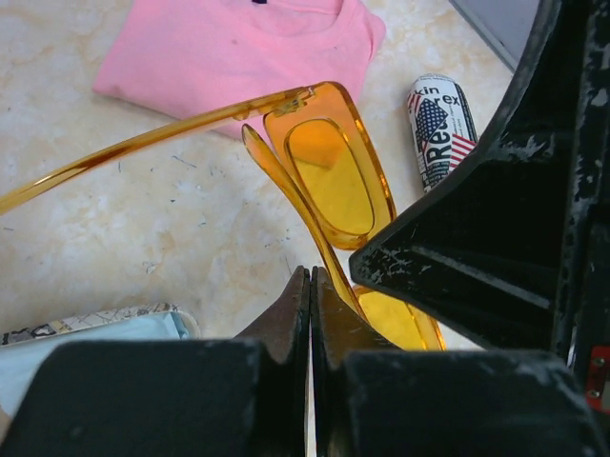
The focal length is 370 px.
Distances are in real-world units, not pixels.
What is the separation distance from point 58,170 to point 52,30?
14.9cm

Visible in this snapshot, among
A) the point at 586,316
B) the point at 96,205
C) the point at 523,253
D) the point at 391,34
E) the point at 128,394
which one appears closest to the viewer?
the point at 128,394

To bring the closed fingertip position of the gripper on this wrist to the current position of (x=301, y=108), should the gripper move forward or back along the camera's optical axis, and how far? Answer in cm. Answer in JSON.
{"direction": "back", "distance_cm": 1.8}

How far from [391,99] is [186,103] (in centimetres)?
21.1

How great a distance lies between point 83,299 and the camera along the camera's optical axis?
0.304m

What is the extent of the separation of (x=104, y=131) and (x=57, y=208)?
0.080 meters

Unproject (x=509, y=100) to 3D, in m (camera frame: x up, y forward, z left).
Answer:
(0.028, 0.080, -0.043)

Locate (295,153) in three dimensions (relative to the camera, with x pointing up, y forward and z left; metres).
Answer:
(0.029, 0.143, 0.005)

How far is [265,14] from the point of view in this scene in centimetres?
37.1

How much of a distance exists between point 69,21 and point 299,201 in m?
0.362

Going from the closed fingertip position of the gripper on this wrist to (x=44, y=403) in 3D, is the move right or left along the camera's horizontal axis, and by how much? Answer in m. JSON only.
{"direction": "left", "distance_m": 0.023}

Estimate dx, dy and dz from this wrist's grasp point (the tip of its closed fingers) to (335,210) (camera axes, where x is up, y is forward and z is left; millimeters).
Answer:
(26, 1, -9)

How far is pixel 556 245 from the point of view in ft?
0.308

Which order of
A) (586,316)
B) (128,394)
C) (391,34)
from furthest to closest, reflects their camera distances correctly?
(391,34) > (586,316) > (128,394)

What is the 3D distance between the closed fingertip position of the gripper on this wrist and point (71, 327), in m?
0.198

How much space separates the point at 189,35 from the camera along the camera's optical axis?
0.344 metres

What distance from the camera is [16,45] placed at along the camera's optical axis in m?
0.344

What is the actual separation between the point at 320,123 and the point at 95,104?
303mm

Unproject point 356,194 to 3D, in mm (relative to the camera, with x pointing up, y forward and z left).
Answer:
(13, 143, -18)

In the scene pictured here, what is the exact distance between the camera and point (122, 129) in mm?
343

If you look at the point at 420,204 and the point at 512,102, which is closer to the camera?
the point at 512,102

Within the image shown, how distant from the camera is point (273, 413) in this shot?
0.049 m

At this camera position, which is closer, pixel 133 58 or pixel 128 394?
pixel 128 394

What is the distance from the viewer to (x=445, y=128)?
355mm

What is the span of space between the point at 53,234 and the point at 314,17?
321mm

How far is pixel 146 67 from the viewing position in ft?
1.079
